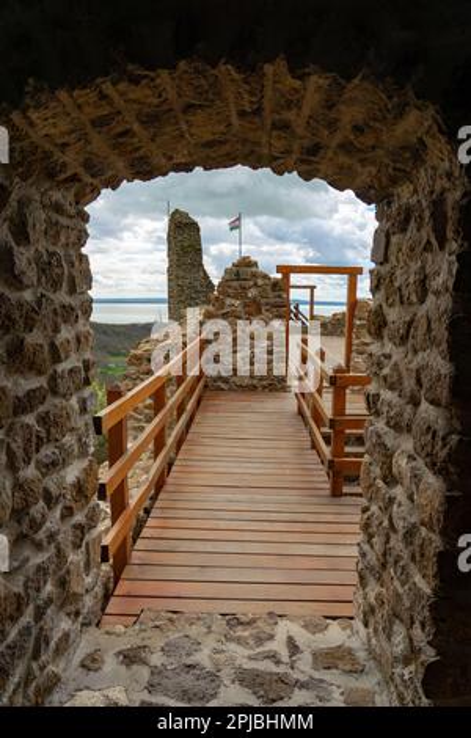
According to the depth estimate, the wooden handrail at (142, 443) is 4.4 metres from the camera.
